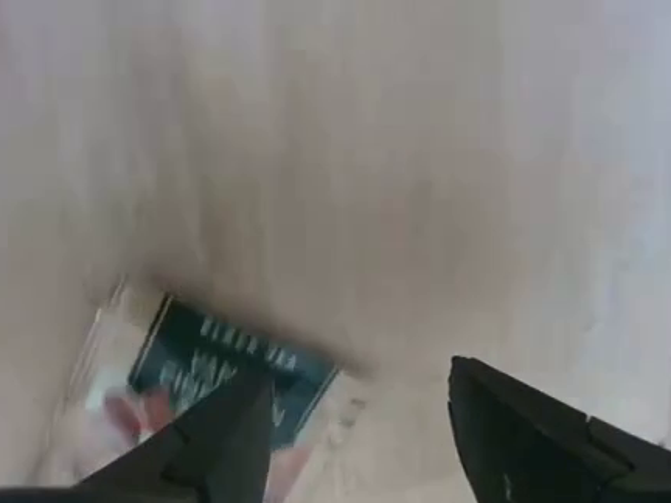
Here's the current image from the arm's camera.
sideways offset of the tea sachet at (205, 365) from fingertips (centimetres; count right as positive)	-3.3
